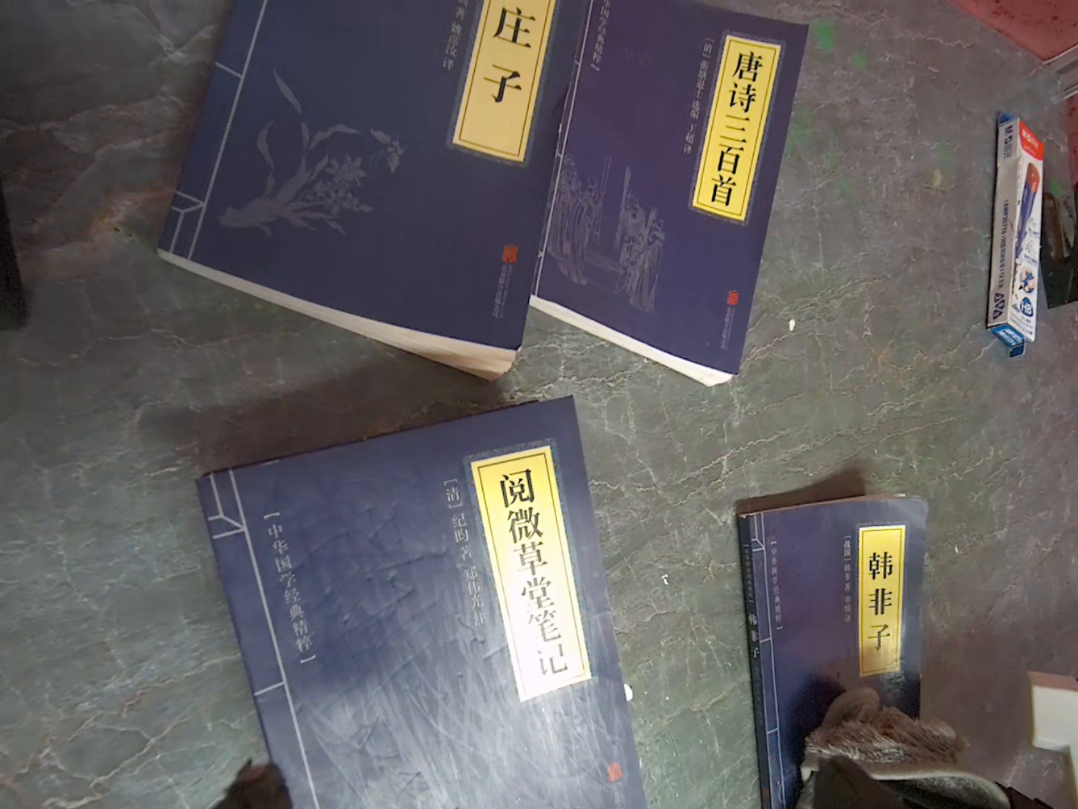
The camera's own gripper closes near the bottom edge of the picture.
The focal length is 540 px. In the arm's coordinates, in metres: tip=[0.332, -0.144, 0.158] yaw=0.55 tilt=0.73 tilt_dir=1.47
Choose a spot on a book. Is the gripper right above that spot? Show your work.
Book: pixel (411, 556)
Spot straight below the gripper: (406, 659)
Error right in the image ≈ 0.001 m
Error up in the image ≈ 0.034 m
Image right, in the arm's axes = (cos(yaw), sin(yaw)) = (cos(0.55), sin(0.55)) = (0.853, 0.523)
Image up, in the arm's axes = (-sin(yaw), cos(yaw)) = (-0.523, 0.853)
Move = error right · image right + error up · image up = 0.001 · (0.853, 0.523) + 0.034 · (-0.523, 0.853) = (-0.017, 0.030) m
Goal = tip + move = (0.332, -0.144) + (-0.017, 0.030) = (0.315, -0.114) m
Length of the move = √((-0.017)² + 0.030²) = 0.034 m
Lined up (within 0.02 m)? 0.034 ≥ 0.02, so no
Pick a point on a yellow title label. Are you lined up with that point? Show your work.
Yellow title label: pixel (514, 478)
Spot straight below the gripper: (406, 659)
Error right in the image ≈ 0.034 m
Error up in the image ≈ 0.060 m
Image right, in the arm's axes = (cos(yaw), sin(yaw)) = (cos(0.55), sin(0.55)) = (0.853, 0.523)
Image up, in the arm's axes = (-sin(yaw), cos(yaw)) = (-0.523, 0.853)
Move = error right · image right + error up · image up = 0.034 · (0.853, 0.523) + 0.060 · (-0.523, 0.853) = (-0.002, 0.069) m
Goal = tip + move = (0.332, -0.144) + (-0.002, 0.069) = (0.330, -0.075) m
Length of the move = √((-0.002)² + 0.069²) = 0.069 m
Lined up (within 0.02 m)? 0.069 ≥ 0.02, so no
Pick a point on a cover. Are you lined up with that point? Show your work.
Cover: pixel (363, 186)
Spot straight below the gripper: (406, 659)
Error right in the image ≈ -0.016 m
Error up in the image ≈ 0.168 m
Image right, in the arm's axes = (cos(yaw), sin(yaw)) = (cos(0.55), sin(0.55)) = (0.853, 0.523)
Image up, in the arm's axes = (-sin(yaw), cos(yaw)) = (-0.523, 0.853)
Move = error right · image right + error up · image up = -0.016 · (0.853, 0.523) + 0.168 · (-0.523, 0.853) = (-0.102, 0.135) m
Goal = tip + move = (0.332, -0.144) + (-0.102, 0.135) = (0.230, -0.009) m
Length of the move = √((-0.102)² + 0.135²) = 0.169 m
Lined up (within 0.02 m)? 0.169 ≥ 0.02, so no
